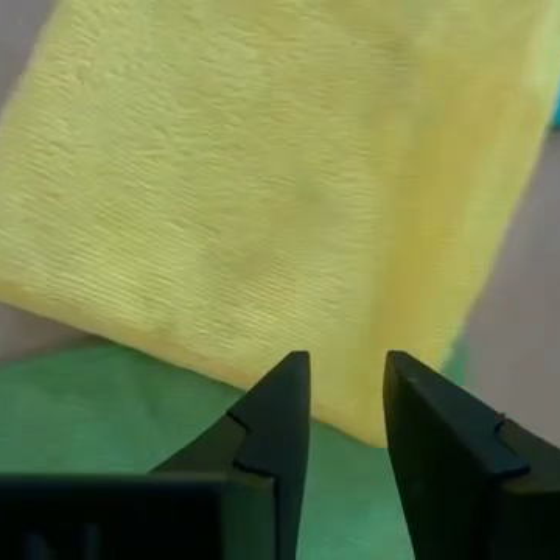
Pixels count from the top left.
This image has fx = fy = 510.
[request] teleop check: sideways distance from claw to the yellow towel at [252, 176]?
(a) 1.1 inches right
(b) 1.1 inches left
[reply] (b)
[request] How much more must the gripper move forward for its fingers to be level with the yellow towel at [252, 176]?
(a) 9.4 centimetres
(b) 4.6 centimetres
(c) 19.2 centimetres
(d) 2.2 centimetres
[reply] (a)
